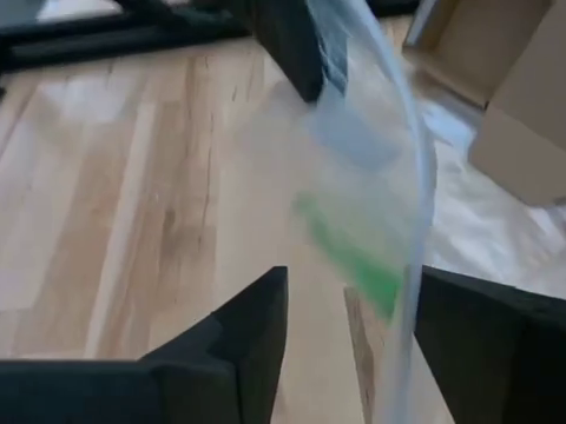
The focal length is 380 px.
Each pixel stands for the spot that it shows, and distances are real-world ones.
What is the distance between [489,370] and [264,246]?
9.00 inches

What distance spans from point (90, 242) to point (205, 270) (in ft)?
0.339

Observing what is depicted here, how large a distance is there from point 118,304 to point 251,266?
97 mm

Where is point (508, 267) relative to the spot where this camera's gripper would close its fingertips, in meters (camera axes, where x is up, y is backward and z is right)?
(-0.019, -0.141, 0.136)

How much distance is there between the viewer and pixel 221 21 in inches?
17.65

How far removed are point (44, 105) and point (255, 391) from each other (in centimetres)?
46.1

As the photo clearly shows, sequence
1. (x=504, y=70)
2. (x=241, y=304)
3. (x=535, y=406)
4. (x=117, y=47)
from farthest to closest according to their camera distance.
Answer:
(x=117, y=47) → (x=504, y=70) → (x=241, y=304) → (x=535, y=406)

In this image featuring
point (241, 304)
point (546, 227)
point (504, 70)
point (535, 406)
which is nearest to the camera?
point (535, 406)

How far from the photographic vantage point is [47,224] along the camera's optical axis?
0.331 m

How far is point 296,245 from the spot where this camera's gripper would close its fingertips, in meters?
0.176

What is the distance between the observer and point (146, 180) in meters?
0.343

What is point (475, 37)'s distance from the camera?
33.1 cm

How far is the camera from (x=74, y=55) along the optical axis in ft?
1.523

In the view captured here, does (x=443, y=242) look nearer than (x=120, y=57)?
Yes

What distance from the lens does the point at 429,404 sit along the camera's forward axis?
211 millimetres

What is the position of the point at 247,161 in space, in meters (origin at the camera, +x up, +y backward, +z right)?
(0.044, -0.339, -0.031)

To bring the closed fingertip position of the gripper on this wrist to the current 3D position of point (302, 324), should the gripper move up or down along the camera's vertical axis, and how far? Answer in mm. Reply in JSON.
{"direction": "down", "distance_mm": 55}

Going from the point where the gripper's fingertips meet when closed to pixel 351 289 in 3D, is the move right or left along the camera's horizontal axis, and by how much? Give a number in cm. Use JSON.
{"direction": "right", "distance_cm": 2.9}

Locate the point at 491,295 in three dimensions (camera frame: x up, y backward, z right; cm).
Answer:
(-1.6, -7.1, 4.1)

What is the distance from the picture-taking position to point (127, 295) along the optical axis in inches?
11.07

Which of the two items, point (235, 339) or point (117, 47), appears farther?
point (117, 47)

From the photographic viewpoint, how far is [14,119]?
0.421 metres

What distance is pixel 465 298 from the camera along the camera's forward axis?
0.250 feet

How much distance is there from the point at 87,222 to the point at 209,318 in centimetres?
29.3

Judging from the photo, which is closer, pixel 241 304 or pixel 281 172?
pixel 241 304

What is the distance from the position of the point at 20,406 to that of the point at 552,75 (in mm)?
336

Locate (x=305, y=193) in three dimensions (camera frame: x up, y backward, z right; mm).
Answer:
(15, -310, 19)
